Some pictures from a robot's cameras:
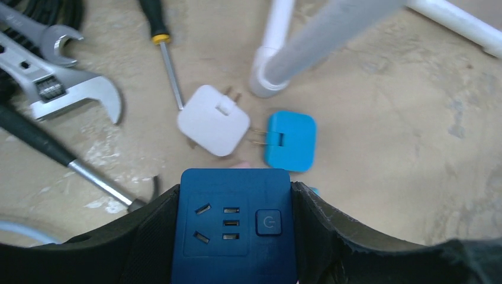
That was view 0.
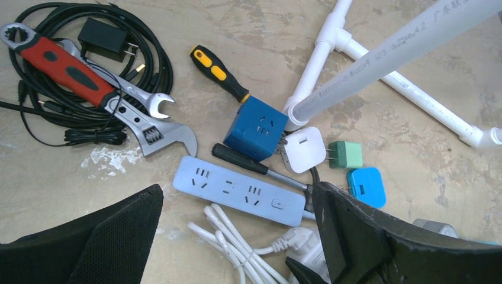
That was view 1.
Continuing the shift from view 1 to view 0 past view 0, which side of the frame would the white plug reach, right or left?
left
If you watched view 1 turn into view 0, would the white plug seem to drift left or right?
left
